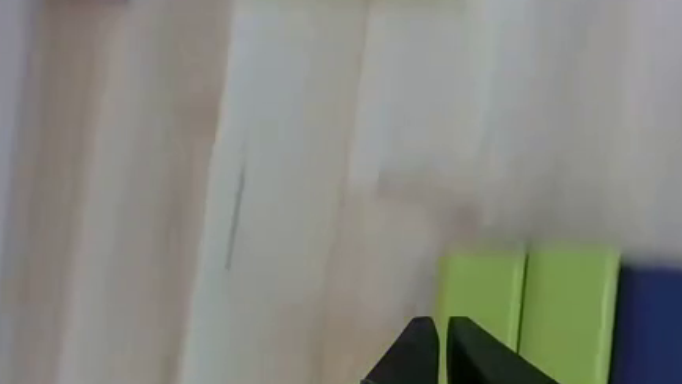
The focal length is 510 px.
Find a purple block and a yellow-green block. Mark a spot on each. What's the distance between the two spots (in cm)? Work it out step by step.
Purple block: at (662, 347), depth: about 13.8 cm
Yellow-green block: at (531, 317), depth: about 14.3 cm
Offset in the image plane: about 3.5 cm
Depth offset = 14.3 - 13.8 = 0.5 cm
Total distance = sqrt(offset in the image plane^2 + depth offset^2) = sqrt(3.5^2 + 0.5^2) = 3.5 cm
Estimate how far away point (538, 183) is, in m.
0.157
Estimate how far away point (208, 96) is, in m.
0.171
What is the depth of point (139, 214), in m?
0.172
